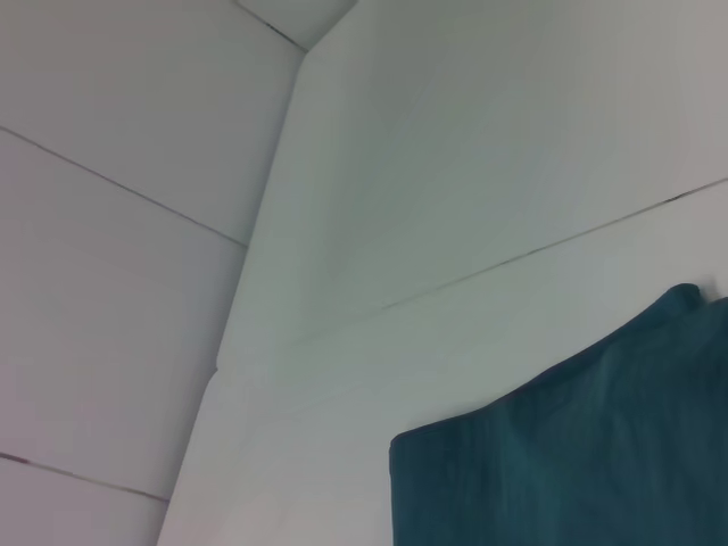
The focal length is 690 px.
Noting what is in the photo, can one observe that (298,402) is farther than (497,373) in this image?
Yes

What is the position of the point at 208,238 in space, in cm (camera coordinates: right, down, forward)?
(-24.1, -5.5, 102.2)

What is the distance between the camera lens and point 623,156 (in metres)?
0.477

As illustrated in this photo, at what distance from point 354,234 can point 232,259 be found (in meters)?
0.326

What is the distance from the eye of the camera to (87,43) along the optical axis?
970mm

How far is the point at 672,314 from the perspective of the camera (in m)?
0.389

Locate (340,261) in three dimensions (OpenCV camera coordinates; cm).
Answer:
(-3.5, -1.6, 77.3)

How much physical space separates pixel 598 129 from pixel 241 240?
0.658m

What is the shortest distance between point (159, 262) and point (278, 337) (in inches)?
9.90

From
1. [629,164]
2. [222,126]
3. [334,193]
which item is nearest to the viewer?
[629,164]

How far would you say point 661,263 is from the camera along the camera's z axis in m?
0.414

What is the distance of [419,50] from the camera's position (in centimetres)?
82.8

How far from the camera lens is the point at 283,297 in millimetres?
861

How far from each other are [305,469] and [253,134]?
2.049ft

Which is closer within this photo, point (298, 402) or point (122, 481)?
point (298, 402)

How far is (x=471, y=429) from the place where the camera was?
1.591ft

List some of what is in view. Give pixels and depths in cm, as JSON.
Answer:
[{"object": "blue shirt", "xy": [568, 455], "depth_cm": 41.1}]

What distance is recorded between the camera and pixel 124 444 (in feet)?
2.917
